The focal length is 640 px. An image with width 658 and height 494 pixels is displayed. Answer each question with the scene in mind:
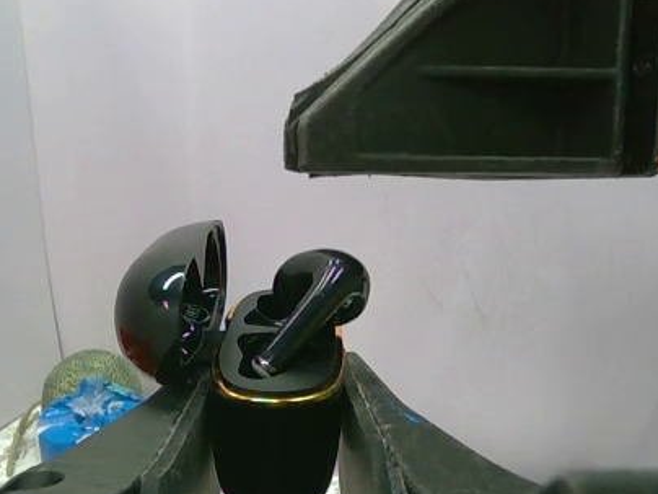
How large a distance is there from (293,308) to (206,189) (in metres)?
0.672

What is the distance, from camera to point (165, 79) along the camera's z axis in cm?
75.4

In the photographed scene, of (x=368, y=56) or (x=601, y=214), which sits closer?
(x=368, y=56)

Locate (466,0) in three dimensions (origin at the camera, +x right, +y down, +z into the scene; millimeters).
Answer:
(32, -58, 156)

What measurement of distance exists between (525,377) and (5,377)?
0.667 m

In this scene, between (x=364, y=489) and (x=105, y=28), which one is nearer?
(x=364, y=489)

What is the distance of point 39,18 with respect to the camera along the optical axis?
785mm

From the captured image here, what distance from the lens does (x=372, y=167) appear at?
0.483 ft

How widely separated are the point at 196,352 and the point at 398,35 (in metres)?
0.087

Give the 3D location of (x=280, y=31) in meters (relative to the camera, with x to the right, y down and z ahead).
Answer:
(-0.053, -0.230, 0.697)

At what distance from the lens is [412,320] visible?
740 millimetres

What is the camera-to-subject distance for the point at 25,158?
832mm

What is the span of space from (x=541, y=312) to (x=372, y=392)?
625mm

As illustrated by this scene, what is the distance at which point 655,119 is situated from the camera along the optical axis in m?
0.156

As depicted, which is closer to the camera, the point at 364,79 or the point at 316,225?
the point at 364,79

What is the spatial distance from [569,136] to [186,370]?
0.369ft

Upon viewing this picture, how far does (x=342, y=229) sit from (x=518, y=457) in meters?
0.337

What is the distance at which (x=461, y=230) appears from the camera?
697 mm

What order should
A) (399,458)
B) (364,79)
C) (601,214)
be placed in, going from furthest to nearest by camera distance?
1. (601,214)
2. (364,79)
3. (399,458)

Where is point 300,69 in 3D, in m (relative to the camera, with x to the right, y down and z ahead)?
(-0.032, -0.191, 0.701)

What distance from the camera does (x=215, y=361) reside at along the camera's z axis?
4.54 inches

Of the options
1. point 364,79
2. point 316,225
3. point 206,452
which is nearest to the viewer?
point 206,452

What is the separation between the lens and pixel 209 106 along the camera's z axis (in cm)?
74.6
